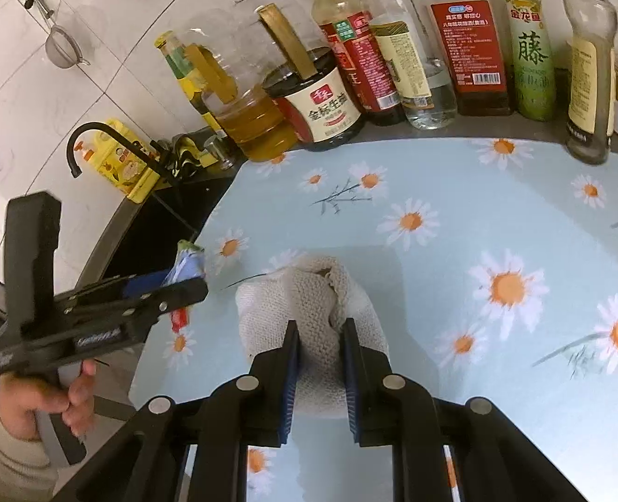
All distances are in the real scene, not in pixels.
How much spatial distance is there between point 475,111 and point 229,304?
1.168 ft

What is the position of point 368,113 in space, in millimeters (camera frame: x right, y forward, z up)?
(75, 332, 177)

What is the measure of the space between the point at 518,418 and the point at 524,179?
19.9 cm

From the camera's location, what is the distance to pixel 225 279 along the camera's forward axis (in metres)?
0.324

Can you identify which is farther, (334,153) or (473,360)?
(334,153)

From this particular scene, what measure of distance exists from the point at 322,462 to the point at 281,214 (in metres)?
0.262

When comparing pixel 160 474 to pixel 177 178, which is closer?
pixel 160 474

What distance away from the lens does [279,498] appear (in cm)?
16.0

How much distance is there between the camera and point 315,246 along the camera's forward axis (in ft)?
0.924

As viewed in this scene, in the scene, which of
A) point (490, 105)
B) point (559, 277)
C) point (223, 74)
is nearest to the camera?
point (559, 277)

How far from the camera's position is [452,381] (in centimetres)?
15.7

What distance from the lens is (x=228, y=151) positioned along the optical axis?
1.548 ft

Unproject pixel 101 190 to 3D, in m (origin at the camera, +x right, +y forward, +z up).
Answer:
(-0.584, 0.637, 0.174)

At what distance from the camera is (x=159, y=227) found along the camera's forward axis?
719 millimetres

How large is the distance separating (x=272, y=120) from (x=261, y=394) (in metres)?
0.382

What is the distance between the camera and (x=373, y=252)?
9.59 inches

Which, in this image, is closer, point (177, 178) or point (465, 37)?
point (465, 37)

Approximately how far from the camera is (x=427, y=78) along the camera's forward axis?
0.760 ft

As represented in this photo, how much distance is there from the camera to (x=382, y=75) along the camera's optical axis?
27.3 cm

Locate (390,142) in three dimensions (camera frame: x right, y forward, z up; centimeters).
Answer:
(9.5, 31.1, 12.9)

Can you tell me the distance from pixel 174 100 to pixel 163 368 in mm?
564

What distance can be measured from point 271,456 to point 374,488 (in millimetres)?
89

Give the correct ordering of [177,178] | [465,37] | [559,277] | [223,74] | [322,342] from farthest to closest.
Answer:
1. [177,178]
2. [223,74]
3. [465,37]
4. [559,277]
5. [322,342]
